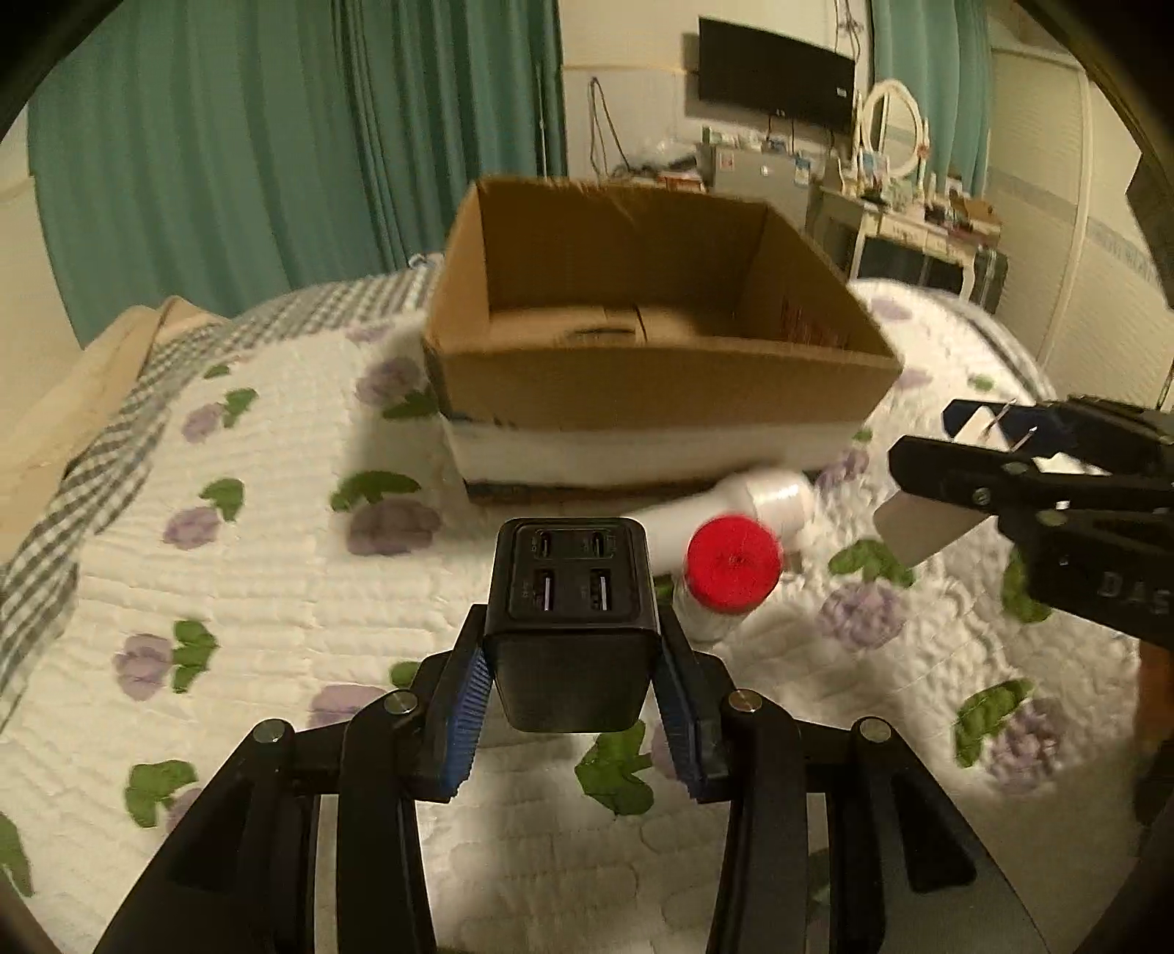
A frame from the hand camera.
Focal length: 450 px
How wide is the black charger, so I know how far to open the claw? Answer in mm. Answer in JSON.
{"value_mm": 39}

